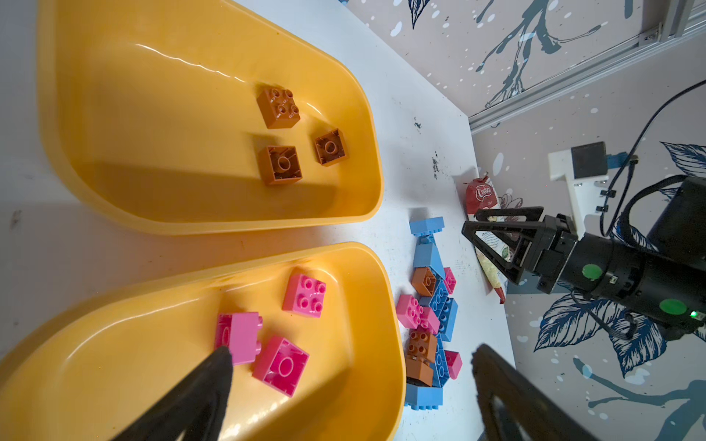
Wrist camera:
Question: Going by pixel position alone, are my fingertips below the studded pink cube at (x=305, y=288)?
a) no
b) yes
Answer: b)

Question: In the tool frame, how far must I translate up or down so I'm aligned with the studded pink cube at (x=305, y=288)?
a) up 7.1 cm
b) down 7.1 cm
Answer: b)

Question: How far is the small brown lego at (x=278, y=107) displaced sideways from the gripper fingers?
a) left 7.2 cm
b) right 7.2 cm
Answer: a)

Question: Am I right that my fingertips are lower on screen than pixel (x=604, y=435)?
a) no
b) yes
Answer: a)

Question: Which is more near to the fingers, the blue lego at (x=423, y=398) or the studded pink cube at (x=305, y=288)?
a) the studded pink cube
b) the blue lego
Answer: a)

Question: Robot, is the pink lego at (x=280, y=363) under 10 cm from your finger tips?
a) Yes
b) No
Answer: b)

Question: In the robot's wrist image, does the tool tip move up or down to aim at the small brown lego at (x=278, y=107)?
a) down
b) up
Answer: b)

